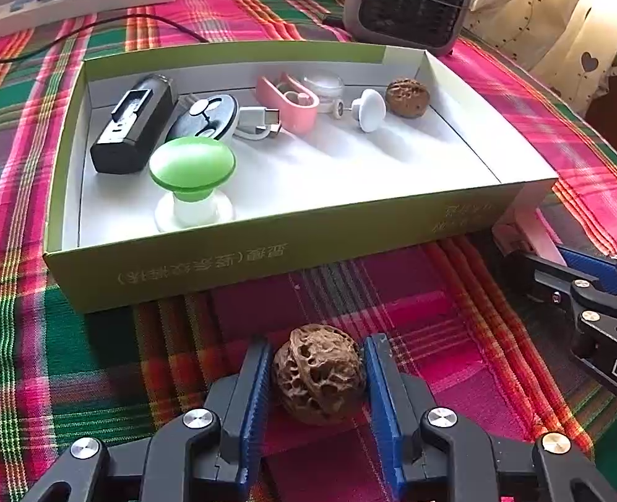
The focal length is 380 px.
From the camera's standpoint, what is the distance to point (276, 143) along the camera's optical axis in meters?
0.201

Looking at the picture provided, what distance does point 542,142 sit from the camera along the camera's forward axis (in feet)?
0.930

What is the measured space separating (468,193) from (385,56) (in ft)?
0.495

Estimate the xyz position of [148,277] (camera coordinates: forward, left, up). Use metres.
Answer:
(0.120, 0.054, -0.009)

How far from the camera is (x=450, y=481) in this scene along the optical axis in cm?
5.8

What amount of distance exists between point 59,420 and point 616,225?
0.364 metres

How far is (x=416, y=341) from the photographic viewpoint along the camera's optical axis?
0.472ft

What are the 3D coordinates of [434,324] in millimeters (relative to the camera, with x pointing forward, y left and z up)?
(150, -52, -30)

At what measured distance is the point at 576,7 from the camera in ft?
1.786

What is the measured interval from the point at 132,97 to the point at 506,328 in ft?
0.710

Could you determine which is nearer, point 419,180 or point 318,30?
point 419,180

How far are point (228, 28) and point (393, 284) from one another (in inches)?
11.20

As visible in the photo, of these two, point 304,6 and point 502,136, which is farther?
point 304,6

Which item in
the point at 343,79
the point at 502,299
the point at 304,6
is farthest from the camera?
the point at 304,6

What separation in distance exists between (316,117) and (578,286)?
172 mm

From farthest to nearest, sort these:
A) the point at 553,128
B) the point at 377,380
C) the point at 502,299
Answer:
the point at 553,128, the point at 502,299, the point at 377,380

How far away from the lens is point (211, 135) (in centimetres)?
16.4

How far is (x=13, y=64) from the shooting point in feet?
0.754

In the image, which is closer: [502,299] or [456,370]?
[456,370]

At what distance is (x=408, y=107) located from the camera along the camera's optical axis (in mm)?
234

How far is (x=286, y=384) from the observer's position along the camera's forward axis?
4.23 inches

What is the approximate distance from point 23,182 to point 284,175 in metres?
0.140

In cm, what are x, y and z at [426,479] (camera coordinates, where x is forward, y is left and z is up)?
(6.3, -2.3, -4.6)
